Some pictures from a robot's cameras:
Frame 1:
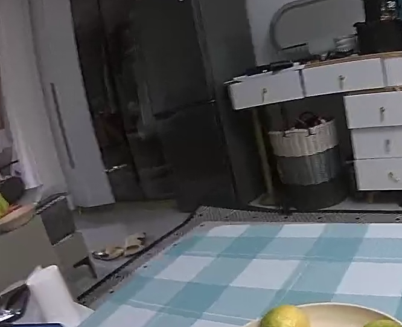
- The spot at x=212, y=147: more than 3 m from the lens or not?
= No.
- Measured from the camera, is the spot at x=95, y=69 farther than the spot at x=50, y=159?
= No.
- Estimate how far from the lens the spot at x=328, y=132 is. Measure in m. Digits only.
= 1.88
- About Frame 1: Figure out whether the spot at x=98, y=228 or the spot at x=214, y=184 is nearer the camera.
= spot at x=214, y=184
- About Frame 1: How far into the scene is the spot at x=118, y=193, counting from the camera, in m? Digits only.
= 3.17
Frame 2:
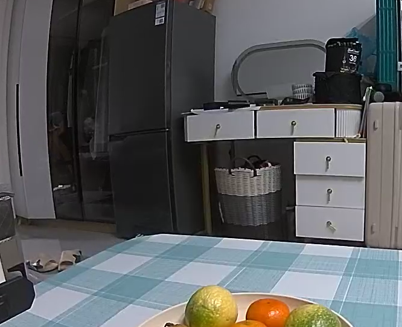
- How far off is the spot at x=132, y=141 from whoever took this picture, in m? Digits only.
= 2.36
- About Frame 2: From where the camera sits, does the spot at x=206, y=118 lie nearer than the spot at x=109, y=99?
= Yes.
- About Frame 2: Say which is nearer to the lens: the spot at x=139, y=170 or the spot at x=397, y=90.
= spot at x=397, y=90
